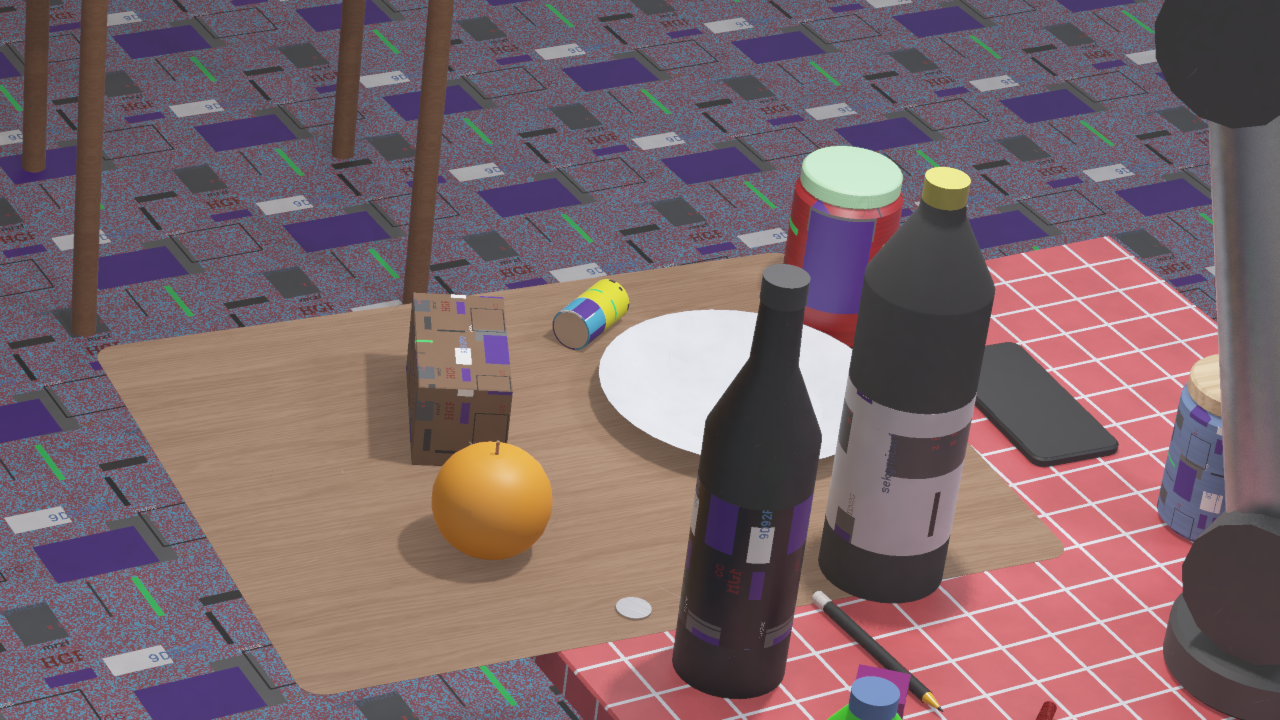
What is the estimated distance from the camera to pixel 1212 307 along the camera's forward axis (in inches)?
172.06

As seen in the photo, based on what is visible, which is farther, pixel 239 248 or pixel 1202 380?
pixel 239 248

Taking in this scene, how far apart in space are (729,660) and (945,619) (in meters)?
0.20

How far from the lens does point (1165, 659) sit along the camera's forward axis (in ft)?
8.09

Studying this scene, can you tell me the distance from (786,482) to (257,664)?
1.35 metres

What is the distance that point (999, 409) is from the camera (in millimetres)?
2718

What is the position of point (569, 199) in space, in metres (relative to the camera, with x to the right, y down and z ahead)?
(-0.086, -0.196, 4.426)

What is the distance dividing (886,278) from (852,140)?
226.8 cm

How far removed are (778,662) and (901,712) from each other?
9.3 cm

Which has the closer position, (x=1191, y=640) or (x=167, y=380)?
(x=1191, y=640)

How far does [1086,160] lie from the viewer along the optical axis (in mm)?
4666

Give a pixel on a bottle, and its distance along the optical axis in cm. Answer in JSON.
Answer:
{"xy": [751, 509], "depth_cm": 230.5}

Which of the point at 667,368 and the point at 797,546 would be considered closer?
the point at 797,546

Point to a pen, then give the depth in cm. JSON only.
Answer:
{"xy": [872, 647], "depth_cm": 243.5}

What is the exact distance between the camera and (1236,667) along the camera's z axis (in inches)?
95.08

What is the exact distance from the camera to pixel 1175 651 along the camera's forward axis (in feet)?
8.03

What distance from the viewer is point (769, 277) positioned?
225.6 cm

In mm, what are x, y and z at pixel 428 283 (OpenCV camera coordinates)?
(-242, -87, 4136)

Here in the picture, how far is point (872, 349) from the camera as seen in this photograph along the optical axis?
2410 millimetres
